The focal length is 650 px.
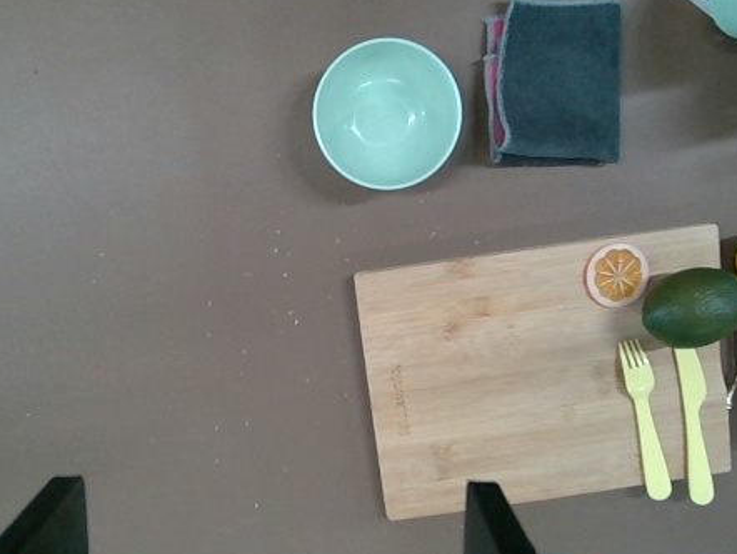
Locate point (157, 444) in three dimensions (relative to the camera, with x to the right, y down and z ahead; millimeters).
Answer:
(-200, 158, 600)

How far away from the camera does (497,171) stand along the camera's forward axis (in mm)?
586

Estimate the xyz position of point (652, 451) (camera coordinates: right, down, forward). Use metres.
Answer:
(0.264, 0.162, 0.621)

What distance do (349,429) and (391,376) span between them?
68mm

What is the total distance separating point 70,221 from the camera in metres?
0.562

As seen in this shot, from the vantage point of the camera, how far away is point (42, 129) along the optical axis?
0.547m

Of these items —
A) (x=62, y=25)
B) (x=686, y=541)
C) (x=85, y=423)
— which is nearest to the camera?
(x=62, y=25)

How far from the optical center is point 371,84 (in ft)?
1.774

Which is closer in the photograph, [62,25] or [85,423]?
[62,25]

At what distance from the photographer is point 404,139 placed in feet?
1.824

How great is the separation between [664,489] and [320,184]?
1.408ft

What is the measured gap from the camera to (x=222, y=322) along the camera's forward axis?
0.587 meters

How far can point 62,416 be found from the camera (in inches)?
23.17

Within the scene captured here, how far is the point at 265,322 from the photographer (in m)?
0.590

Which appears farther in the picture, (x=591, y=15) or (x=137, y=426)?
(x=137, y=426)

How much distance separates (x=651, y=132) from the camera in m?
0.591

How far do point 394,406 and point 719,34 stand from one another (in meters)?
0.439

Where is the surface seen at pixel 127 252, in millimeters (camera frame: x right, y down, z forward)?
(-219, -22, 570)

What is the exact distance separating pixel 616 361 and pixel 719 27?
0.966 feet

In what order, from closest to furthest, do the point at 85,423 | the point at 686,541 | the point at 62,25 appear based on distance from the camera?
1. the point at 62,25
2. the point at 85,423
3. the point at 686,541

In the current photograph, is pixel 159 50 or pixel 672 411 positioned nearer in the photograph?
pixel 159 50

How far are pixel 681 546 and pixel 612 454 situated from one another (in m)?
0.128

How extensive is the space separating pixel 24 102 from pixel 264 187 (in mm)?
224
